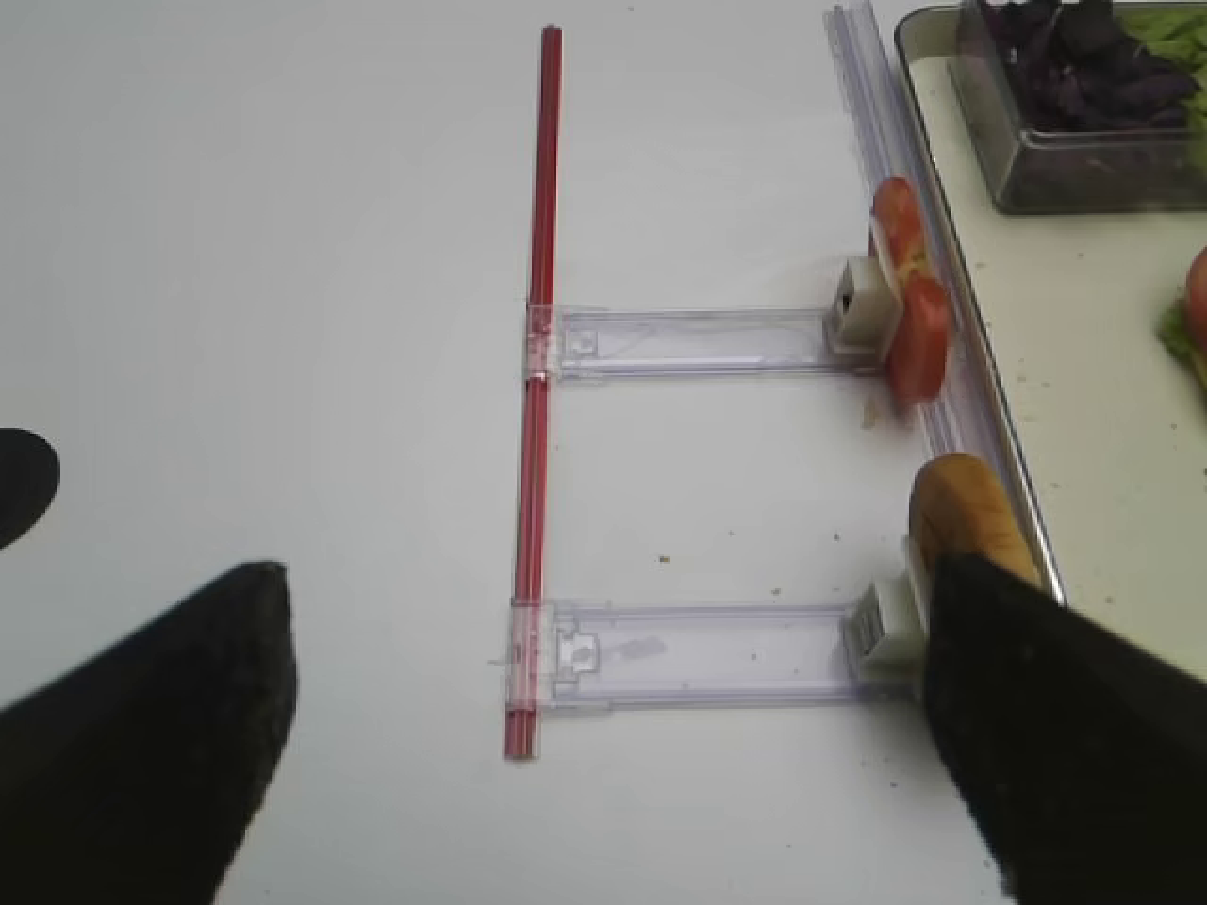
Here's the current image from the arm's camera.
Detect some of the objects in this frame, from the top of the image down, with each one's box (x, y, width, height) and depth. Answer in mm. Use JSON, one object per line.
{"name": "dark purple lettuce", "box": [977, 0, 222, 132], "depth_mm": 466}
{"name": "red plastic strip", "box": [504, 26, 58, 734], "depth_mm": 318}
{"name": "white cutting board", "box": [911, 58, 296, 617], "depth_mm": 376}
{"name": "red tomato", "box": [871, 177, 61, 110], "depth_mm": 360}
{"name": "white plastic block", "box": [830, 256, 71, 104], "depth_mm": 368}
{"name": "red tomato", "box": [886, 275, 65, 132], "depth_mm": 342}
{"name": "green lettuce", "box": [1156, 298, 40, 66], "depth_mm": 400}
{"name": "clear plastic rail", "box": [534, 307, 345, 74], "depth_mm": 404}
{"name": "black oval object", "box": [0, 428, 60, 121], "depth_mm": 376}
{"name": "clear plastic rail", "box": [511, 600, 400, 113], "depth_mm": 329}

